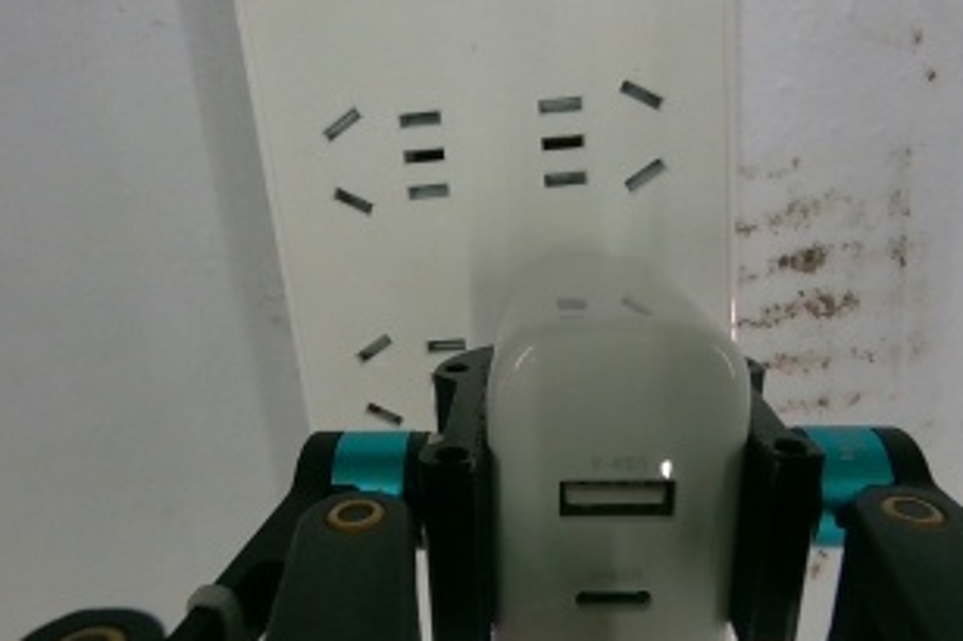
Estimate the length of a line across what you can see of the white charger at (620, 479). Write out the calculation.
Real span ≈ 3.0 cm
Edges: (495, 479), (739, 479)
Apparent span = 739 − 495 = 244 px
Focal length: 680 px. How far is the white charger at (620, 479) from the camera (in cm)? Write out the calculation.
Distance = focal length × real span / apparent span = 680 × 3.0 / 244 = 8.4 cm
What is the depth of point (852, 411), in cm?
16.0
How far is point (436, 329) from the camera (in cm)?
13.2
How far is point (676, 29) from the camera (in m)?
0.116
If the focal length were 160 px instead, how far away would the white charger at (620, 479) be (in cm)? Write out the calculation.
Distance = focal length × real span / apparent span = 160 × 3.0 / 244 = 2.0 cm
